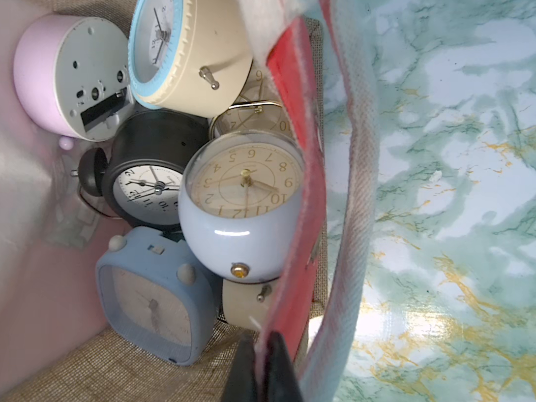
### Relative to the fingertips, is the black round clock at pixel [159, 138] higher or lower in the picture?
higher

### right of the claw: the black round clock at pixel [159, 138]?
no

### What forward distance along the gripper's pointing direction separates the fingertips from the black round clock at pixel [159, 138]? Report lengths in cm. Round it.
16 cm

